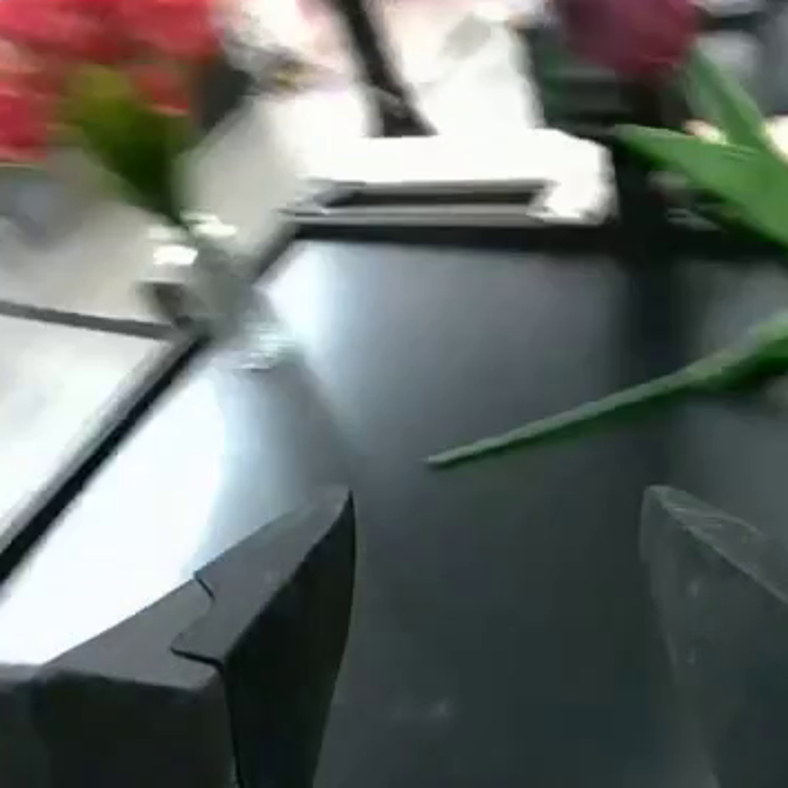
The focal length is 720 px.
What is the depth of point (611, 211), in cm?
59.9
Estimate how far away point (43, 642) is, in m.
0.48
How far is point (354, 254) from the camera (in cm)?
71.6
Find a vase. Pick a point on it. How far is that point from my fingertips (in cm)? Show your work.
Where the fingertips would meet: pixel (508, 524), depth ≈ 11.0 cm
Vase: pixel (203, 291), depth ≈ 57.1 cm
Ahead = object depth - fingertip depth = 57.1 - 11.0 = 46.1 cm
Right of the fingertips ≈ -20.0 cm
Down from the fingertips ≈ -10.4 cm
Total distance = sqrt(ahead^2 + right^2 + down^2) = sqrt(46.1^2 + (-20.0)^2 + (-10.4)^2) = 51.3 cm
